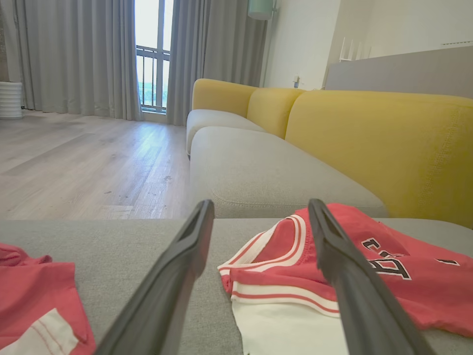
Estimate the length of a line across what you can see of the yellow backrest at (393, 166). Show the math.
Physical span ≈ 40.8 cm
Edge pixels: (388, 210), (404, 93)
Span in the image = √((404 - 388)² + (210 - 93)²) = 118 px
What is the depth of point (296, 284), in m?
0.250
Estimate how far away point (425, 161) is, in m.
0.683
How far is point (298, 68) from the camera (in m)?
2.246
